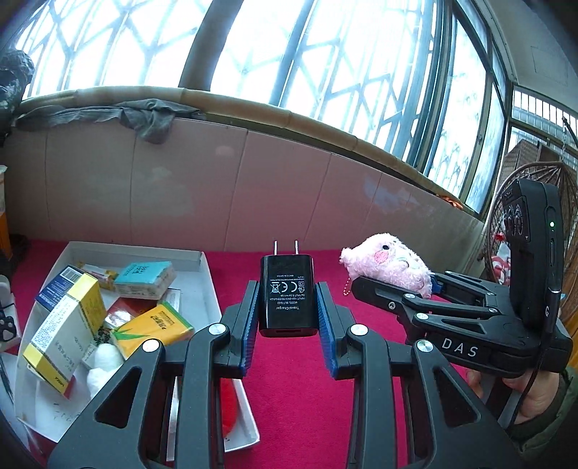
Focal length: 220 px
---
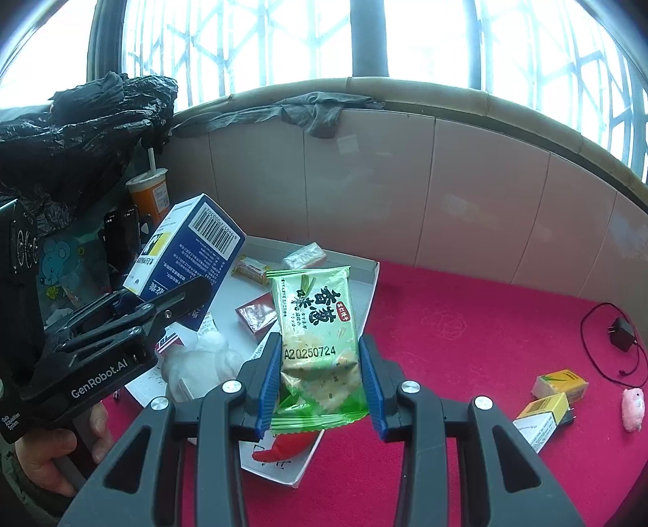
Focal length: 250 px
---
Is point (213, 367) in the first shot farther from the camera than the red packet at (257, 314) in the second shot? No
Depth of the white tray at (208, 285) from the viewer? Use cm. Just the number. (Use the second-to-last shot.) 30.6
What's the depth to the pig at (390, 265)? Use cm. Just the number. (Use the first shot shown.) 14.5
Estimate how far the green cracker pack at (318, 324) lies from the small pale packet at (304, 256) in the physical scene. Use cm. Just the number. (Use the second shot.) 15.6
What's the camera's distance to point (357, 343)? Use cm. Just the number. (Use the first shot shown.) 7.2
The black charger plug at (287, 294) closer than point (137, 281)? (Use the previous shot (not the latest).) Yes
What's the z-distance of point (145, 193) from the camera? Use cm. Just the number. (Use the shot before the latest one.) 33.2
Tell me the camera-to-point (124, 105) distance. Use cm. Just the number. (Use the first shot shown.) 24.9
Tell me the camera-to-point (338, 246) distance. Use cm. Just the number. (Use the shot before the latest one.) 62.3
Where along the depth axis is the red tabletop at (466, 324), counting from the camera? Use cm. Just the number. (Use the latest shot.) 30.5
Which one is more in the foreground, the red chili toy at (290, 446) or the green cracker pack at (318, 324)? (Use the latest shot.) green cracker pack
